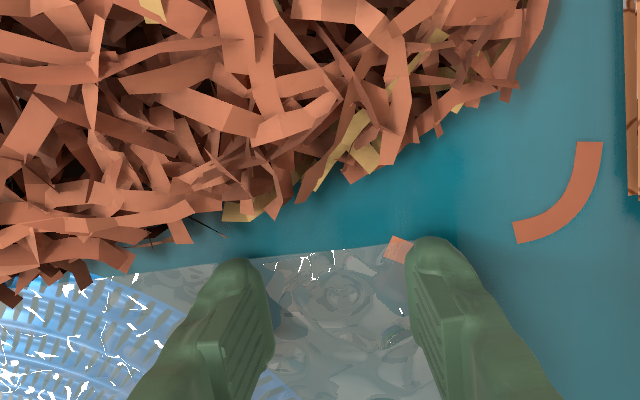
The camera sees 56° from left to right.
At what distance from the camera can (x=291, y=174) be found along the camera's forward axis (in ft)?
0.517

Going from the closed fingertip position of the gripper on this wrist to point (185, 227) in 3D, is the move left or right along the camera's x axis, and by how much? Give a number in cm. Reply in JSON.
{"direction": "left", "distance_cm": 4.1}

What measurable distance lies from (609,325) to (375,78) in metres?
0.106

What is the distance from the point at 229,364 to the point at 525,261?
89 millimetres

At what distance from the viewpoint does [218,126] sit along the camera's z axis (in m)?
0.130

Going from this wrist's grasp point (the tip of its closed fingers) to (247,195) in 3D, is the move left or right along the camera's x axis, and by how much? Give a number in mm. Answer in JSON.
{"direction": "left", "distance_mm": 24}

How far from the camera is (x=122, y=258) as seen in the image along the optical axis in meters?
0.162

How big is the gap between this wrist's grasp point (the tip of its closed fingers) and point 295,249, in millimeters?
20

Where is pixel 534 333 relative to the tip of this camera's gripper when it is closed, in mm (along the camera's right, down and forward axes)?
(59, 11, 6)

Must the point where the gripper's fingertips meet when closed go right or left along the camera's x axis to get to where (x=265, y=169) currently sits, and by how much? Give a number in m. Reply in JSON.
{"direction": "left", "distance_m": 0.019}

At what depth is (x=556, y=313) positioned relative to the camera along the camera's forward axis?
17.7cm

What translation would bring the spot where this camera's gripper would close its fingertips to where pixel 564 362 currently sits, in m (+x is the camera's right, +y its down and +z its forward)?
(0.070, 0.020, 0.008)

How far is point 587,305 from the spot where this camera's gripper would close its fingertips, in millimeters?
74

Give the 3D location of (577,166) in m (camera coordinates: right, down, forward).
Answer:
(0.070, -0.009, 0.162)

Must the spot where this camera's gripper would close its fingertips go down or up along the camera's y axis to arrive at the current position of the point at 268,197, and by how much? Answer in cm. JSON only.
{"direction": "up", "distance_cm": 3.0}

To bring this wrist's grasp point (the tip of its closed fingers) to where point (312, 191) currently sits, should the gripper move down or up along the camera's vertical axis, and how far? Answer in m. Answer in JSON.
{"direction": "up", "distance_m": 0.032}

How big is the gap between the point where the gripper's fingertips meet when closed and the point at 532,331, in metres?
0.060

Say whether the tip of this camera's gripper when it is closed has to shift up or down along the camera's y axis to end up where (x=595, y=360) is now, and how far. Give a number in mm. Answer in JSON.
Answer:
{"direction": "down", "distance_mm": 19}

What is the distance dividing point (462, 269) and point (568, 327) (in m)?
0.049

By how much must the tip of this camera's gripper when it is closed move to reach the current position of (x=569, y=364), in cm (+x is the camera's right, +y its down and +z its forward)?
(7.1, 2.1, 0.8)
